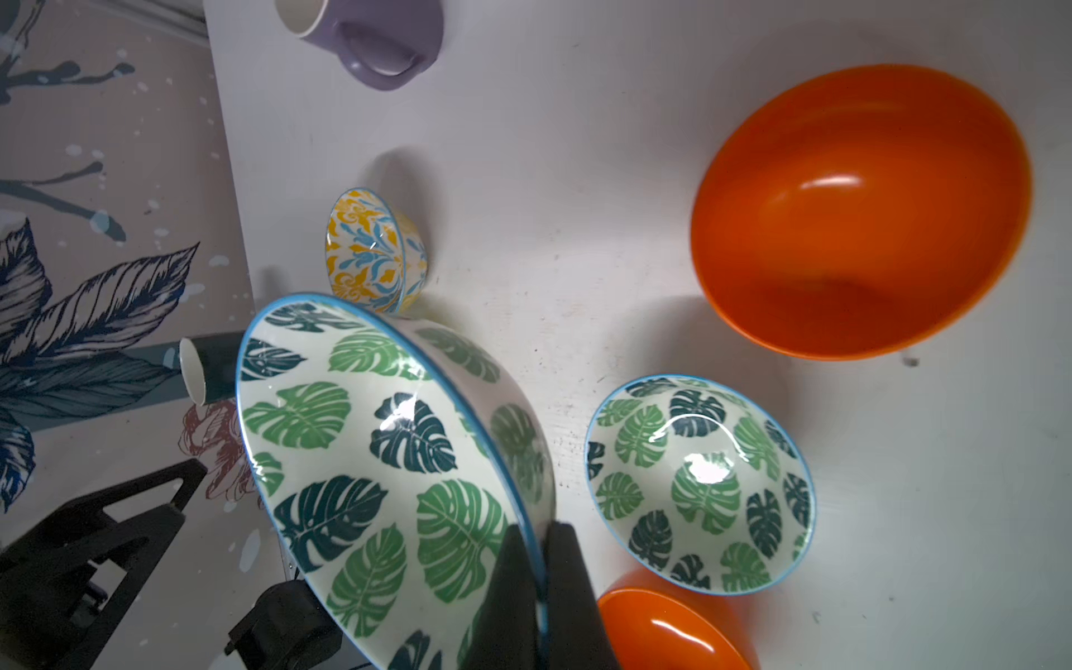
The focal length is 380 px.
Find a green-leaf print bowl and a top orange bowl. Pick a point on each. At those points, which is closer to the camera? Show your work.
Green-leaf print bowl: pixel (698, 470), depth ≈ 24.4 cm
Top orange bowl: pixel (865, 196), depth ≈ 18.5 cm
Comparison: 18.5 < 24.4
Closer: top orange bowl
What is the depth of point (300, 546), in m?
0.133
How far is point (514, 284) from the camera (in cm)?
32.1
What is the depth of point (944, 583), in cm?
20.1
